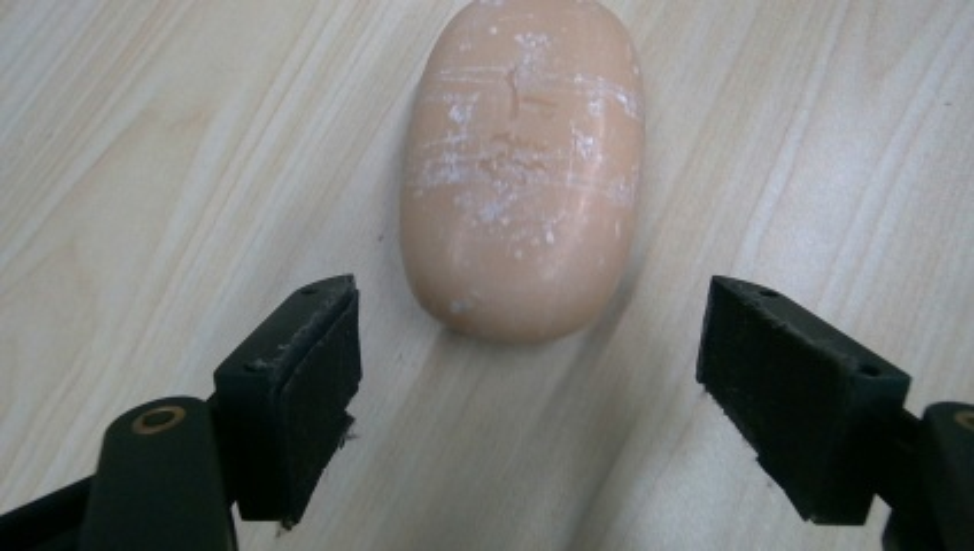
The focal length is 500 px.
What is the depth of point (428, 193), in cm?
11.5
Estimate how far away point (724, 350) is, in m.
0.089
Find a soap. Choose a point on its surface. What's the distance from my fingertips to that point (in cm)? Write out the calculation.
Where the fingertips would meet: at (529, 308), depth ≈ 11.4 cm
Soap: at (522, 173), depth ≈ 11.1 cm
Forward = object depth − fingertip depth = 11.1 − 11.4 = -0.3 cm
Right of the fingertips ≈ -0.2 cm
Down from the fingertips ≈ -3.0 cm
Total distance = √(forward² + right² + down²) = √((-0.3)² + (-0.2)² + (-3.0)²) = 3.0 cm
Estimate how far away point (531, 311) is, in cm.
11.1
